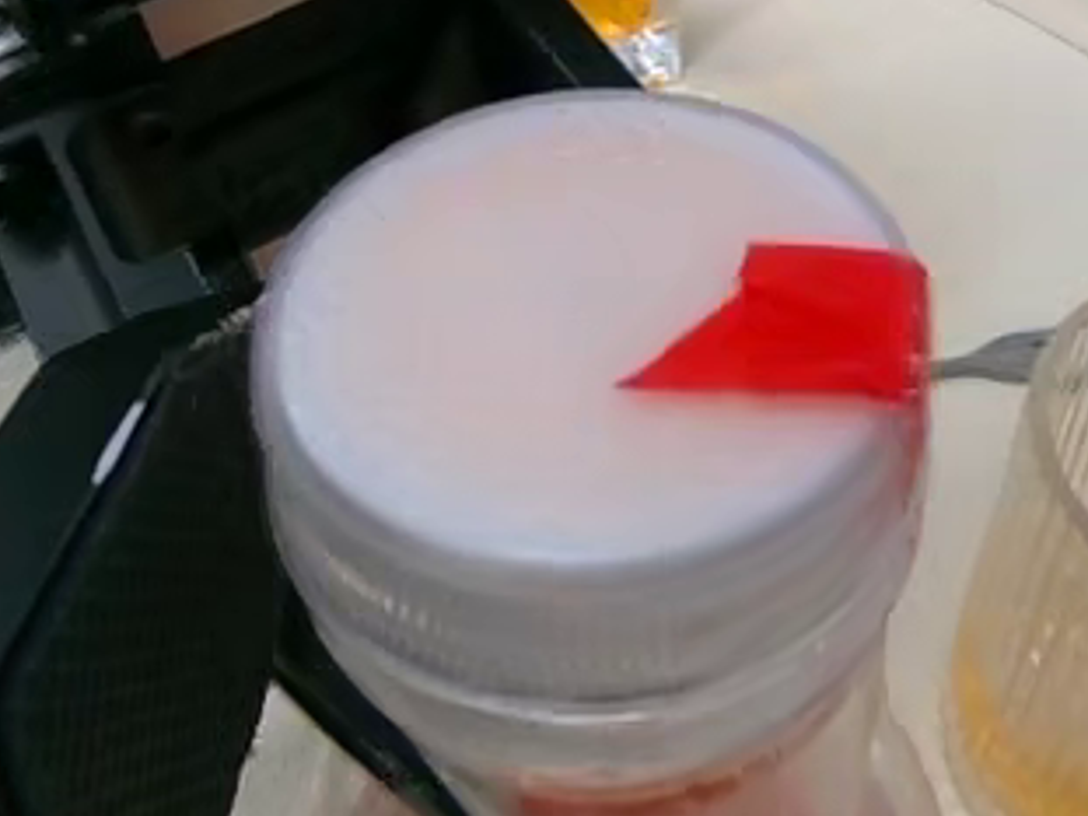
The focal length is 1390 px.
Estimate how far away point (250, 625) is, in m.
0.082
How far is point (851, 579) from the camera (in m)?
0.073
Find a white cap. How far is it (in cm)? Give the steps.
Position in the image: (530, 544)
Edges: (268, 441), (890, 408)
Size in the image = sqrt((890 - 268)^2 + (441 - 408)^2) = 623 px
Actual size ≈ 3.2 cm
Depth = focal length * actual size / size in the image = 1390 * 3.2 / 623 = 7.1 cm
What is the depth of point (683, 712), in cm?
7.1
